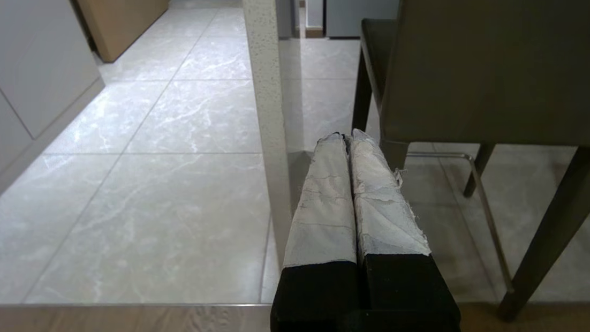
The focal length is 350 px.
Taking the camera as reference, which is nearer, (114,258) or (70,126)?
(114,258)

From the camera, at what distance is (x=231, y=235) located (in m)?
1.080

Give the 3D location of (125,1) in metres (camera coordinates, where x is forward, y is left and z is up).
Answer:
(2.191, 1.042, 1.018)

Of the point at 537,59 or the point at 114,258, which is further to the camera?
the point at 114,258

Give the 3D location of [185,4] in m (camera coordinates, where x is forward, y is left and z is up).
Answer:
(2.879, 0.889, 1.324)

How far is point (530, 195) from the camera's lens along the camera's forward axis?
3.761 feet

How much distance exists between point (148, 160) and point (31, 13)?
2.385 feet

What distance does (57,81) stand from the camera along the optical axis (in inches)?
59.44

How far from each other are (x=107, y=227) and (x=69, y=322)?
0.297m

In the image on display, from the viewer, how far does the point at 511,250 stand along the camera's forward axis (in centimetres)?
98.7

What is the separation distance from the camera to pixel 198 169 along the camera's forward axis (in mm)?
1321

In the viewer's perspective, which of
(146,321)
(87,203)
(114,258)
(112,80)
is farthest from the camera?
(112,80)

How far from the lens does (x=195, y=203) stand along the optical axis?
3.897 feet

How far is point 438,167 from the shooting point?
1.268 metres

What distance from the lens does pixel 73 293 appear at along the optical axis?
96.6 cm

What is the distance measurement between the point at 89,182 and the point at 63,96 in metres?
0.516

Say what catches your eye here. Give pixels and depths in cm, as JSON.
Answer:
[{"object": "grey stool", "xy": [507, 55], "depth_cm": 41.0}]

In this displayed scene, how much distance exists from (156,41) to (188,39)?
209mm
